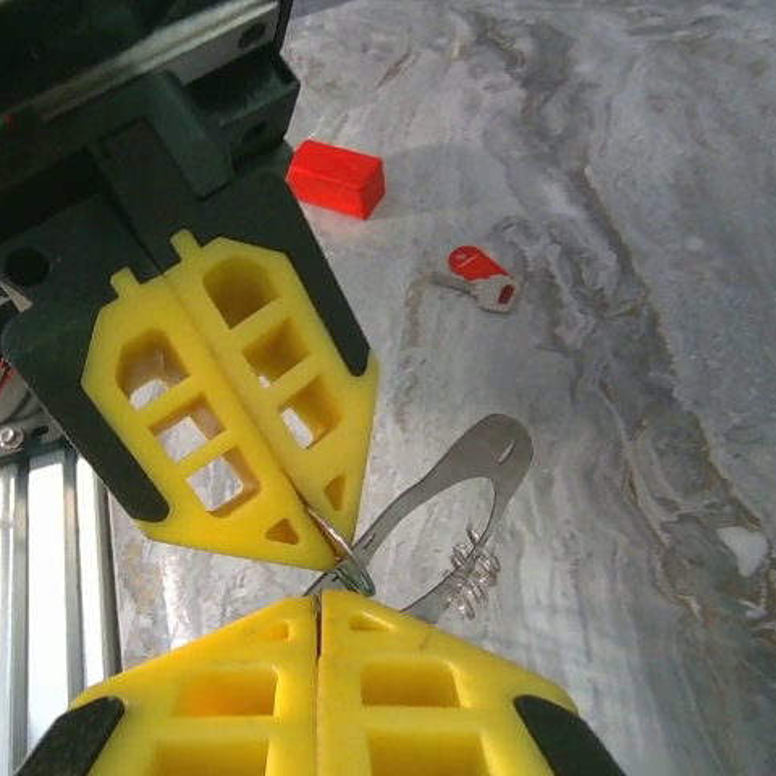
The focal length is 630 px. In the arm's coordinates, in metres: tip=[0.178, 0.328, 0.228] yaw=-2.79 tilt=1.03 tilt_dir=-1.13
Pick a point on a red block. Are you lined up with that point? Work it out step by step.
Red block: at (328, 177)
Going straight down, the gripper lands at: (392, 737)
Offset right in the image ≈ -0.011 m
Offset up in the image ≈ 0.313 m
Image right, in the arm's axes = (cos(yaw), sin(yaw)) = (cos(-2.79), sin(-2.79)) = (-0.939, -0.344)
Image up, in the arm's axes = (-sin(yaw), cos(yaw)) = (0.344, -0.939)
Move = offset right · image right + offset up · image up = -0.011 · (-0.939, -0.344) + 0.313 · (0.344, -0.939) = (0.118, -0.290) m
New position = tip + move = (0.178, 0.328) + (0.118, -0.290) = (0.296, 0.038) m
Distance to move = √(0.118² + (-0.290)²) = 0.313 m
Lined up (within 0.02 m)? 0.313 ≥ 0.02, so no
